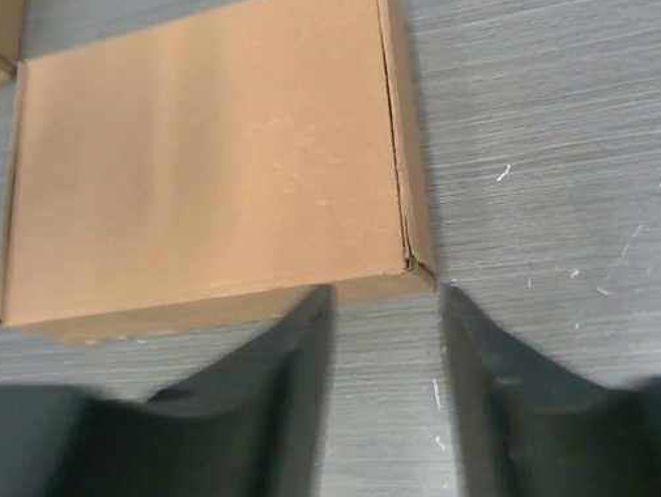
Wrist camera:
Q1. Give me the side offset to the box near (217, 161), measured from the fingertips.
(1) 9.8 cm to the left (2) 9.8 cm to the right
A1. 1

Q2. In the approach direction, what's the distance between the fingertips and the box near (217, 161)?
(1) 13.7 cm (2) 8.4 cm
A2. 1

